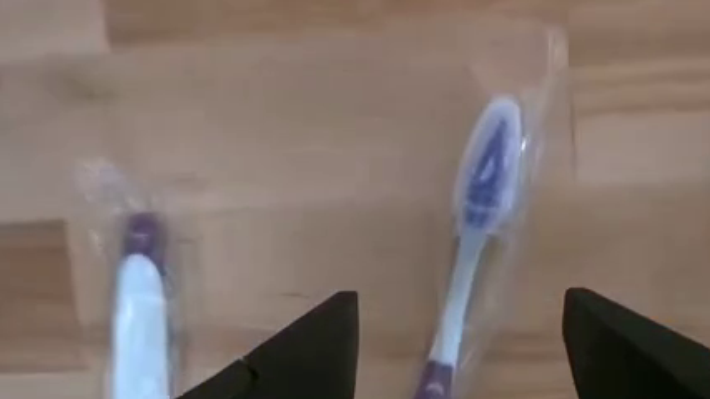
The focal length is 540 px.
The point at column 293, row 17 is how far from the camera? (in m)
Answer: 0.139 metres
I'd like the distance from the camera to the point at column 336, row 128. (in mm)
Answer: 139 millimetres
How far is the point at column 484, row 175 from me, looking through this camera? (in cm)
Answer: 13.1 centimetres
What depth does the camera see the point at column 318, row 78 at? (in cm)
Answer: 13.9 centimetres
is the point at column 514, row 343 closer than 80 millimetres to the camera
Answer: no
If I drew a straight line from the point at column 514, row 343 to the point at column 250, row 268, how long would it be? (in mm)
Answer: 72 millimetres
